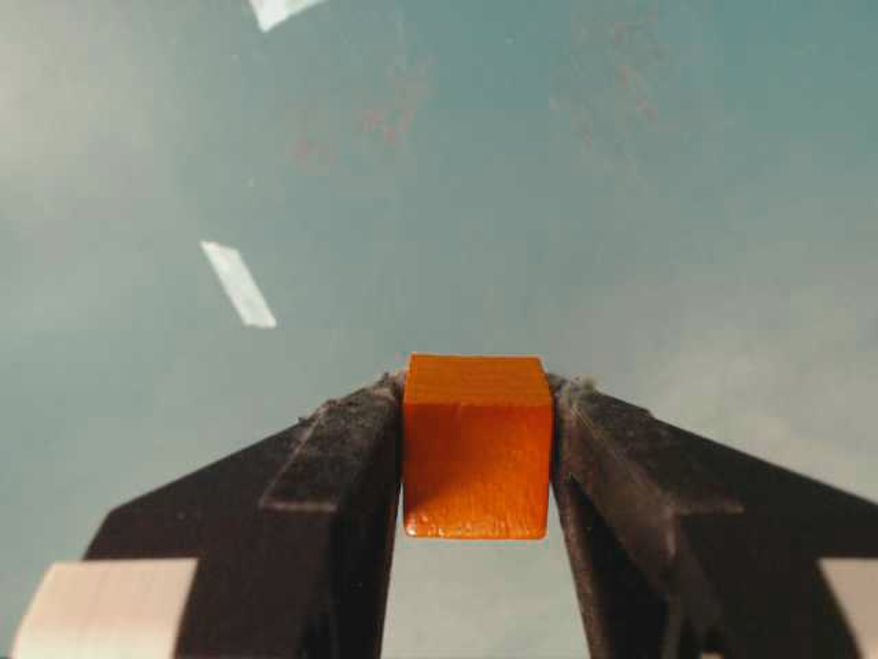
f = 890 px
1. I'm curious how wide the orange block is.
2.1 centimeters
